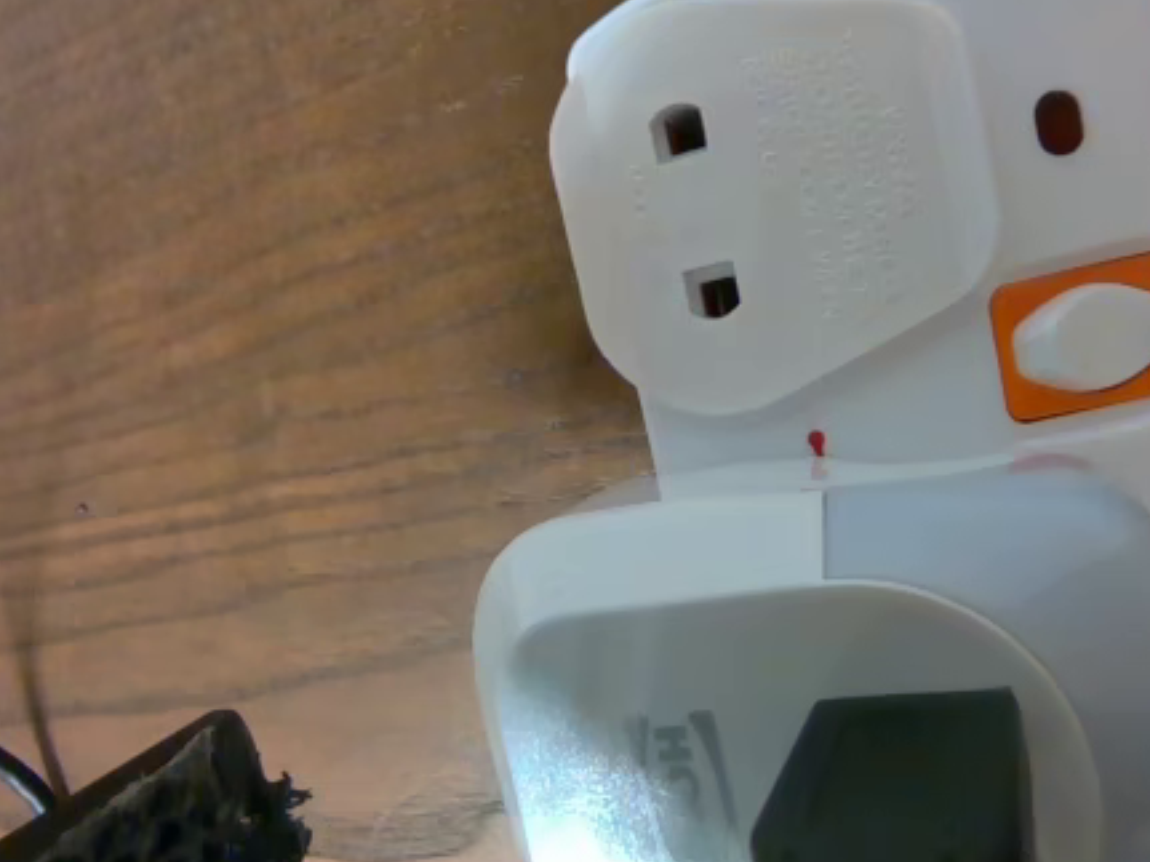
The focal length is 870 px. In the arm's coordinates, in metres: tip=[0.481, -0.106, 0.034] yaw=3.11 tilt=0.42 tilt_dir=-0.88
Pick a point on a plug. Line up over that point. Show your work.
Plug: pixel (775, 166)
Going straight down, the gripper lands at: (663, 756)
Offset right in the picture ≈ 0.009 m
Offset up in the picture ≈ 0.065 m
Picture right, in the arm's axes = (cos(yaw), sin(yaw)) = (cos(3.11), sin(3.11)) = (-1.000, 0.032)
Picture up, in the arm's axes = (-sin(yaw), cos(yaw)) = (-0.032, -1.000)
Move = offset right * picture right + offset up * picture up = 0.009 * (-1.000, 0.032) + 0.065 * (-0.032, -1.000) = (-0.011, -0.065) m
Goal = tip + move = (0.481, -0.106) + (-0.011, -0.065) = (0.470, -0.171) m
Distance to move = sqrt((-0.011)^2 + (-0.065)^2) = 0.066 m
Lined up to begin with (within 0.02 m)? 0.066 >= 0.02, so no
